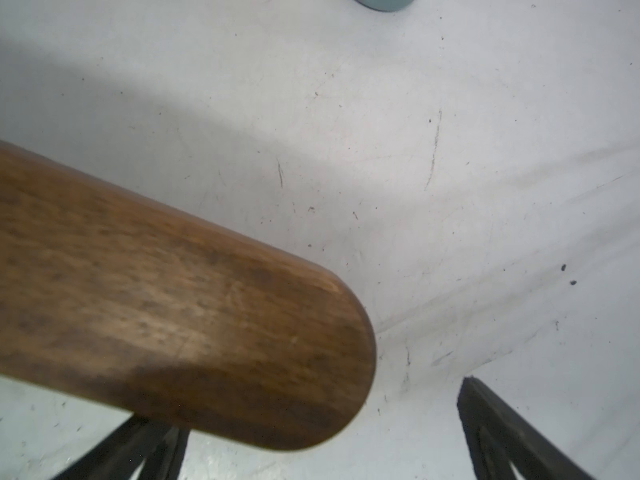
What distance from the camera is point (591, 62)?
24.3cm

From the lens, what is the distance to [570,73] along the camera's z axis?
235 millimetres

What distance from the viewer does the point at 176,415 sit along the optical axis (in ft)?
0.221

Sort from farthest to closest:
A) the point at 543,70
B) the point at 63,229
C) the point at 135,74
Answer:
the point at 543,70
the point at 135,74
the point at 63,229

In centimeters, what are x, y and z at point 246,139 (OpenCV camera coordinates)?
(-4.5, -5.7, 16.5)

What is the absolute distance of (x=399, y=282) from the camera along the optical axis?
170 millimetres

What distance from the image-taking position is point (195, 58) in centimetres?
16.8

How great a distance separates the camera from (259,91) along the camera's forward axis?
173 mm

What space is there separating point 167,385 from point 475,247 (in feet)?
0.622

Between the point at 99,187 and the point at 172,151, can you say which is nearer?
the point at 99,187

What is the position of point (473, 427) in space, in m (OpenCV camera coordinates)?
(0.051, 0.058, 0.087)

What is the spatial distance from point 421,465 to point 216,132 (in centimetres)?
21.9

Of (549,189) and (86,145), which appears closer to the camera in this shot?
(86,145)

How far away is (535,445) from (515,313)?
145mm

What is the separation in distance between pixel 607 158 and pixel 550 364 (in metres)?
0.178

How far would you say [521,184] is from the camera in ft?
0.662

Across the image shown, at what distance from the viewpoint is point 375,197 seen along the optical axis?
0.176 metres
